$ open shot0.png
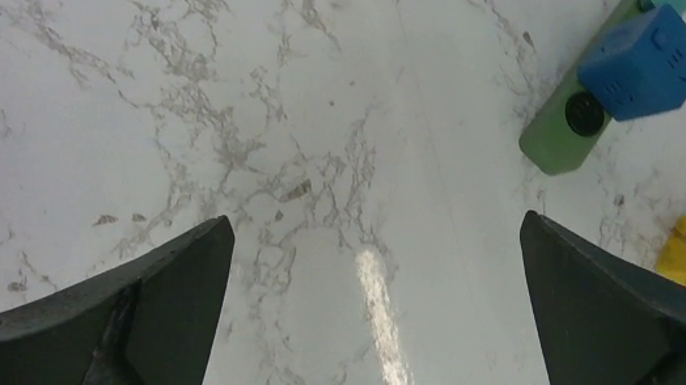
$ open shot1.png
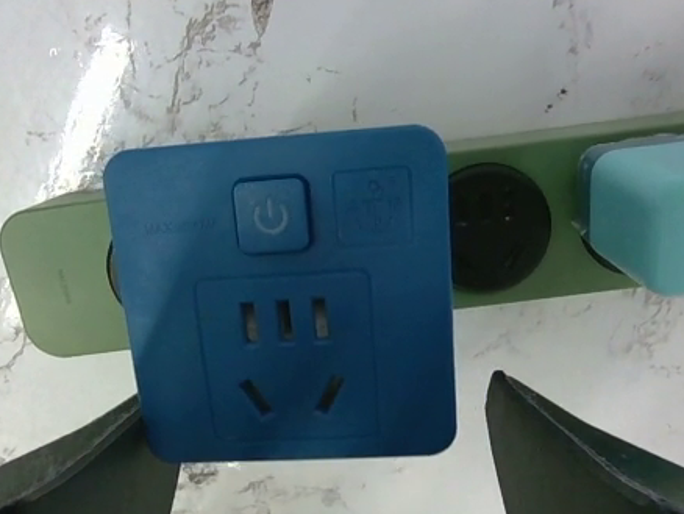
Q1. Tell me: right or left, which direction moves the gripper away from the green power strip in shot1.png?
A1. right

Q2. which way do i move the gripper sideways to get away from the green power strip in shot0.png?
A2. left

